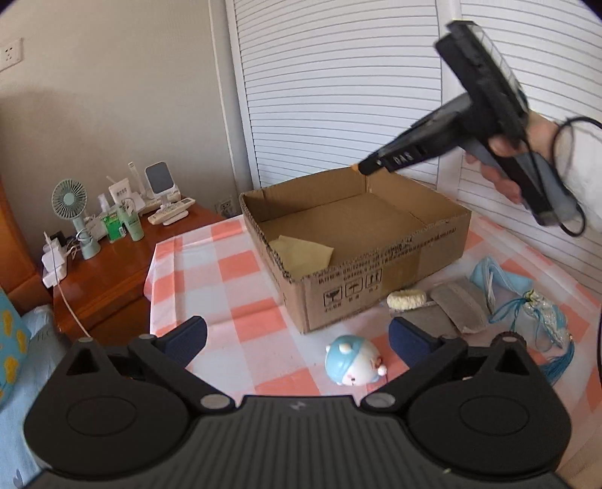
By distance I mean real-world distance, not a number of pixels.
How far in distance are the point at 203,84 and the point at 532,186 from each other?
98.4 centimetres

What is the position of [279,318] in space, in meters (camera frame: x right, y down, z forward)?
(-0.020, 0.074, 0.305)

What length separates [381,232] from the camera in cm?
39.8

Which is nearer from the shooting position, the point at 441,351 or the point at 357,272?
the point at 441,351

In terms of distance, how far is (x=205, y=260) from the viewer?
1.343ft

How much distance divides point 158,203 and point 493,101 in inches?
31.25

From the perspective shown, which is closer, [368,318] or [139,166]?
[368,318]

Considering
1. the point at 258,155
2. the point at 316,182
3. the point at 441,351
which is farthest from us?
the point at 258,155

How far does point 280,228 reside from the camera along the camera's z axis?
1.449 ft

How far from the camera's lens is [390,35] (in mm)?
450

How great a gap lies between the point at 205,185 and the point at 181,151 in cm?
16.9

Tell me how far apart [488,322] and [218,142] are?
3.254 ft

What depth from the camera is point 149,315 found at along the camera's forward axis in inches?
20.77

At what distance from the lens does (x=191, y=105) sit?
2.692ft

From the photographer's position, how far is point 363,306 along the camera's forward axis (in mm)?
292

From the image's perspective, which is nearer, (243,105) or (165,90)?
(165,90)

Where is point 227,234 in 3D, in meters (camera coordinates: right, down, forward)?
(-0.120, -0.028, 0.468)

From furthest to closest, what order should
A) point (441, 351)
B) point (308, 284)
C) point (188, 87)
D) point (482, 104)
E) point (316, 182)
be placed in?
point (188, 87), point (316, 182), point (308, 284), point (482, 104), point (441, 351)

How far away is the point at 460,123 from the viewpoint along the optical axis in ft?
0.513

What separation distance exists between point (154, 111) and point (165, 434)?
3.131 ft

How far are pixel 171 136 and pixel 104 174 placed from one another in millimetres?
258

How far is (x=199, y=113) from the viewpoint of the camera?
853 millimetres

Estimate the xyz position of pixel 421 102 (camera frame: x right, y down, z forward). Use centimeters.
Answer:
(26.3, -31.8, 49.8)
